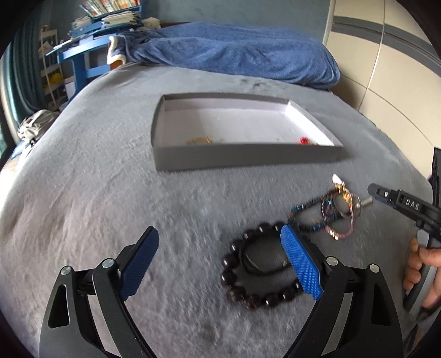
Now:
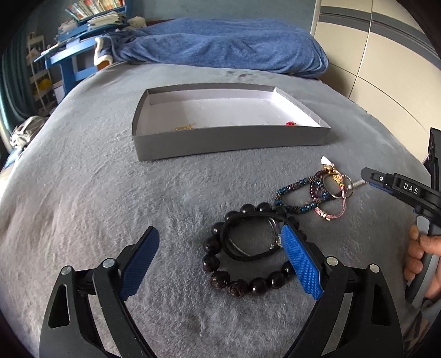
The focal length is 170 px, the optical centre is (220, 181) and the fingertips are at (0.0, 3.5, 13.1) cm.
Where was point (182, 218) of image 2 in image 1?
[201, 233]
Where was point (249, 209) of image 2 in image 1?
[265, 228]
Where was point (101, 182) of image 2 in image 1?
[116, 190]
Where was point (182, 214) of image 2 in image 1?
[201, 229]
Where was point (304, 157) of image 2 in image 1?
[316, 175]
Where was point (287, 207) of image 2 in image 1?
[300, 225]
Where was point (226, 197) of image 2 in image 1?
[243, 214]
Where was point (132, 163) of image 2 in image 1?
[148, 173]
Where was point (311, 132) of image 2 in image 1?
[324, 150]
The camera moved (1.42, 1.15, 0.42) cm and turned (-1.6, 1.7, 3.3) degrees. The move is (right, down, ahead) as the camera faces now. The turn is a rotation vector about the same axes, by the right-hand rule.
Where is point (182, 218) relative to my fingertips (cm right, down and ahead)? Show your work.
In image 1: (201, 233)
Lens distortion: small
With the camera's turn undone = (201, 233) rotated by (1.6, -1.7, -3.3) degrees = (199, 229)
Parallax in x = 199 - 182 = 17 px
Pixels from centre = 199 - 220 = -21 px
Depth = (focal length × move right - pixels from centre × move ahead) / parallax = (170 × 1.42 - (-21) × 0.42) / 17 = (241.4 - (-8.82)) / 17 = 250.22 / 17 = 14.7 cm
Right of the camera ≈ -3.4 cm
Down from the camera ≈ 3.3 cm
From the fingertips = (right, down, depth) - fingertips = (-3.4, 3.3, 14.7) - (0.0, 3.5, 13.1) = (-3.4, -0.2, 1.6) cm
Between the fingers? no
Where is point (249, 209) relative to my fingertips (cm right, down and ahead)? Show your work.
In image 1: (265, 228)
Lens distortion: too large to triangulate
Depth by eye ≈ 14.8 cm
Right of the camera = (x - centre x) × depth / focal length = (249 - 220) × 14.8 / 170 = 2.5 cm
Down from the camera = (y - centre y) × depth / focal length = (209 - 181) × 14.8 / 170 = 2.4 cm
From the fingertips = (right, down, depth) - fingertips = (2.5, 2.4, 14.8) - (0.0, 3.5, 13.1) = (2.5, -1.1, 1.7) cm
Between the fingers? no
